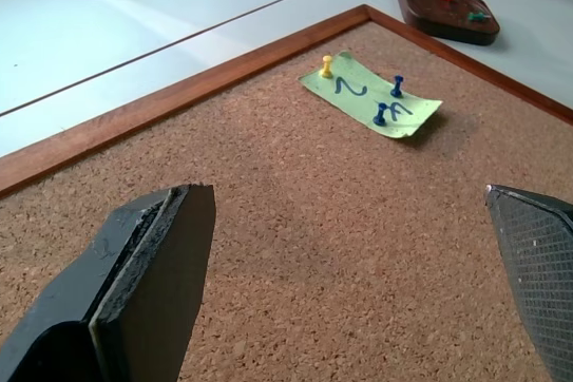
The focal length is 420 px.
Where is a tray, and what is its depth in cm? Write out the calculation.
Location: (447, 13)
Edge pixels: (399, 3), (499, 25)
Apparent size = sqrt((499 - 399)**2 + (25 - 3)**2) = 102 px
Actual size ~ 9.8 cm
Depth = focal length * actual size / apparent size = 420 * 9.8 / 102 = 40.4 cm
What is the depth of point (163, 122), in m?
0.210
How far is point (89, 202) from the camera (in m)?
0.169
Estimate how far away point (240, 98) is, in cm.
23.6
